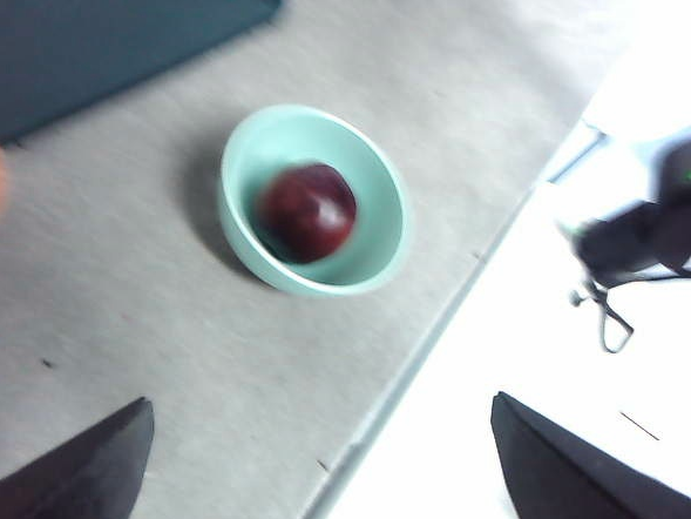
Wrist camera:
Input: Is the gripper lined up with the bowl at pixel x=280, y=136 to within 2 cm?
Output: Nope.
Input: I need to point straight at the dark maroon plum. How much left/right, how much up/down?
Output: 1 cm to the left, then 0 cm up.
